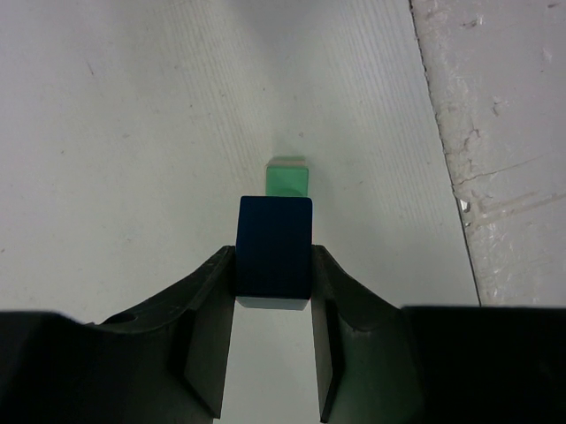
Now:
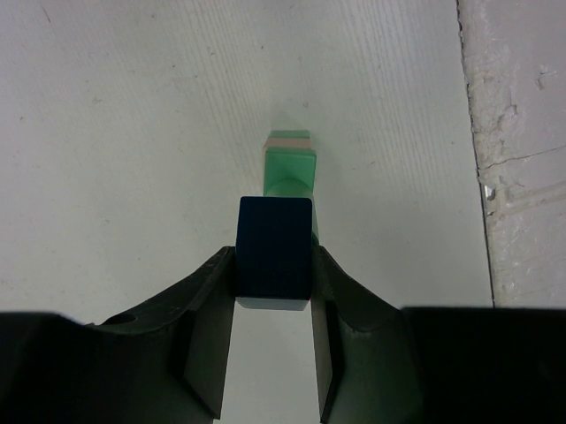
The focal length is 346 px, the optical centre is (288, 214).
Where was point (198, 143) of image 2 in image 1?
[210, 169]
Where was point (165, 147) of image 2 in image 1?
[182, 173]
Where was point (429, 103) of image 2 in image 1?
[405, 130]
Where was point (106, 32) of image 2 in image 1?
[137, 80]
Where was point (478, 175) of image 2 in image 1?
[453, 190]
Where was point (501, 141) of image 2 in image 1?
[469, 160]
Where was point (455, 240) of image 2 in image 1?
[439, 250]
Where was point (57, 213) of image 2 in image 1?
[85, 233]
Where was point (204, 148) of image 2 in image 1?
[215, 173]
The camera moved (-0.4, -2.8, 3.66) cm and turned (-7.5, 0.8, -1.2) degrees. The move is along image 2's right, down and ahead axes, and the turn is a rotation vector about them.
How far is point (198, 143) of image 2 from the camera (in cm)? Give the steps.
Match in image 1: (210, 169)
Lens distortion: small
With the camera's turn undone = (210, 169) rotated by (7.5, -0.8, 1.2) degrees = (204, 120)
Shift in y = 120 - 143 = -23 px
Pixels from centre = 120 - 214 = -94 px
Depth = (focal length × move down - pixels from centre × move ahead) / shift = (346 × (-2.8) - (-94) × 3.66) / (-23) = (-968.8 - (-344.04)) / (-23) = -624.76 / (-23) = 27.2 cm
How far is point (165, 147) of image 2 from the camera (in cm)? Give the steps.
Match in image 1: (182, 173)
Lens distortion: small
With the camera's turn undone = (182, 173) rotated by (7.5, -0.8, 1.2) degrees = (175, 123)
Shift in y = 123 - 147 = -24 px
Pixels from centre = 123 - 214 = -91 px
Depth = (focal length × move down - pixels from centre × move ahead) / shift = (346 × (-2.8) - (-91) × 3.66) / (-24) = (-968.8 - (-333.06)) / (-24) = -635.74 / (-24) = 26.5 cm
